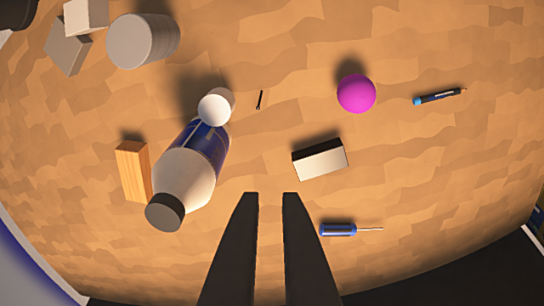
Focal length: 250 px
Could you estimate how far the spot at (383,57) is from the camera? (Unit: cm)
About 24.3 centimetres from the camera.

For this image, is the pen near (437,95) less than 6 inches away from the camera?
No

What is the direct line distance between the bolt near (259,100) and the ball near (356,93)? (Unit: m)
The distance is about 0.106 metres.

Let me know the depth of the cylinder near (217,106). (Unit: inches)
9.6 inches or so.

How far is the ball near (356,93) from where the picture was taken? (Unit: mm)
The camera is 225 millimetres from the ball near (356,93).

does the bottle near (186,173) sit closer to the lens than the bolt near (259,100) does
Yes

